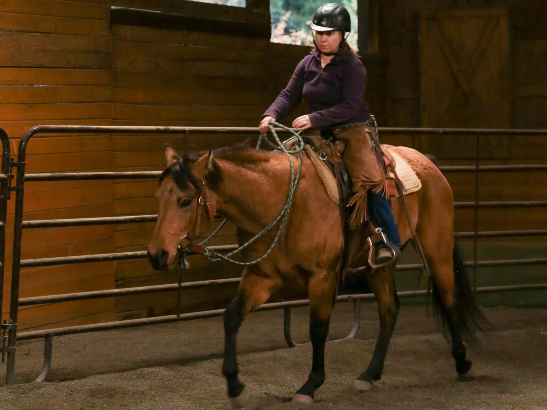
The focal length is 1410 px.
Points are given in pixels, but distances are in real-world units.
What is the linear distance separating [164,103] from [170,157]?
5405 millimetres

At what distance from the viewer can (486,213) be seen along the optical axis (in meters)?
14.9

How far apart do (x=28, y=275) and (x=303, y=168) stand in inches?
137

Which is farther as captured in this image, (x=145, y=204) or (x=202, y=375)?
(x=145, y=204)

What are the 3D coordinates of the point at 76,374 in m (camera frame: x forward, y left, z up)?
(8.57, 1.20, -1.03)

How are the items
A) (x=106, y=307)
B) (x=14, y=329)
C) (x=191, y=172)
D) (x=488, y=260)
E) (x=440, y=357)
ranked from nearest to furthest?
1. (x=191, y=172)
2. (x=14, y=329)
3. (x=440, y=357)
4. (x=106, y=307)
5. (x=488, y=260)

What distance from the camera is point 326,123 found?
701 centimetres

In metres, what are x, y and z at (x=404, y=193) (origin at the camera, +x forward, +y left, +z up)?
(8.02, -0.75, 0.06)

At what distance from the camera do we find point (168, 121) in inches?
469

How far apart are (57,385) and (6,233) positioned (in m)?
2.57

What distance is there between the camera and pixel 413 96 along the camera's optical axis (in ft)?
52.5

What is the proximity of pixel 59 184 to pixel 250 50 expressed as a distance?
331 centimetres

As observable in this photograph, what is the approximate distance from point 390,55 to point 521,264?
18.2 feet

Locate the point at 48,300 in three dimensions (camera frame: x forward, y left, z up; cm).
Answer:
(787, 126, -53)

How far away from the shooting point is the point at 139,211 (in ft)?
38.0

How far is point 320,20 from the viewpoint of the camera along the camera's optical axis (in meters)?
6.99

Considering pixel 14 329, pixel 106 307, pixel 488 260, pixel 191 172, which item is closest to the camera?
pixel 191 172

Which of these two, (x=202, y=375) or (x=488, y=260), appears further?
(x=488, y=260)

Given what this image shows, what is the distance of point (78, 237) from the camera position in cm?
1066

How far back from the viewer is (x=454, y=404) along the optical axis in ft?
23.8

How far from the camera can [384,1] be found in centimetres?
1604

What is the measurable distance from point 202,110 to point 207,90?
0.21 meters
